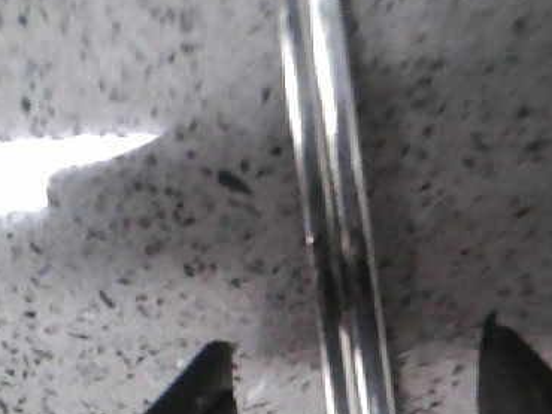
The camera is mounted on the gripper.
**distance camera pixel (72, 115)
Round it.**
About 0.13 m.

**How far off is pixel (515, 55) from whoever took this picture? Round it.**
About 0.12 m.

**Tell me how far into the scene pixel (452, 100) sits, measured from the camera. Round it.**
About 0.13 m.

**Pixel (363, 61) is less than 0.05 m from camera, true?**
No.

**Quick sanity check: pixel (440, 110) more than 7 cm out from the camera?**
Yes.

